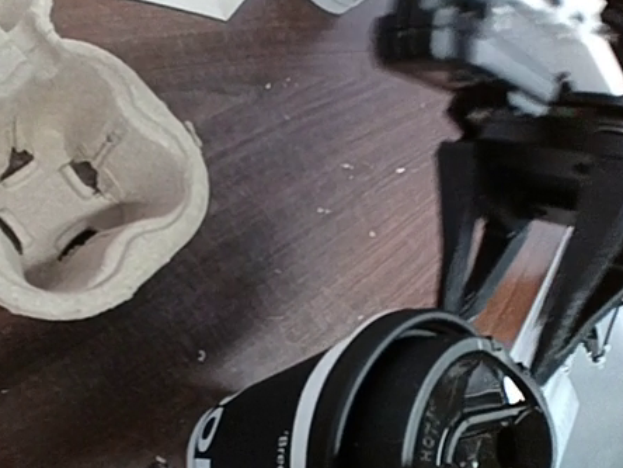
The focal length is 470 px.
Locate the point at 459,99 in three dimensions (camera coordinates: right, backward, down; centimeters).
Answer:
(6.4, -19.1, -5.8)

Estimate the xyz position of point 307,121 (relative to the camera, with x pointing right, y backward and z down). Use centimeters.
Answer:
(-0.2, -31.4, -7.6)

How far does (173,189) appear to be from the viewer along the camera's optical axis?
0.613ft

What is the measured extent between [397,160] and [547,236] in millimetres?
279

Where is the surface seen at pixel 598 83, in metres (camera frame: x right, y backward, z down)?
(0.101, -0.140, -0.053)

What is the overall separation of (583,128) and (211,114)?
19.5 centimetres

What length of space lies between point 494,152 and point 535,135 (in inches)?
0.80

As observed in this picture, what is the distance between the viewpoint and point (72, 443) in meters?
0.15

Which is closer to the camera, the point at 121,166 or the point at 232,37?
the point at 121,166

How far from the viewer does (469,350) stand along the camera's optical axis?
119 mm

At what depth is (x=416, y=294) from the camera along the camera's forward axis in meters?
0.32

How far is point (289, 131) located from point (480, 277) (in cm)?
16.0

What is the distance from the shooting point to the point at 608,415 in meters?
0.48

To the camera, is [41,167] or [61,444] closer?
[61,444]

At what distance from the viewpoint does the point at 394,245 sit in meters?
0.32

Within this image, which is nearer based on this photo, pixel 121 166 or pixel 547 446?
pixel 547 446

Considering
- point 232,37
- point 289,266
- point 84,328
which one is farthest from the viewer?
point 232,37

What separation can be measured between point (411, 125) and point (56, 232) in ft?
1.02

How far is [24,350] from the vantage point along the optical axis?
0.16 metres

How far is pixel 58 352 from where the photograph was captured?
165 millimetres

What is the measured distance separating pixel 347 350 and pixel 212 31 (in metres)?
0.25

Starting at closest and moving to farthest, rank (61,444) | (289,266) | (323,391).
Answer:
1. (323,391)
2. (61,444)
3. (289,266)

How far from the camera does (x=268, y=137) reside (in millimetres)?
285
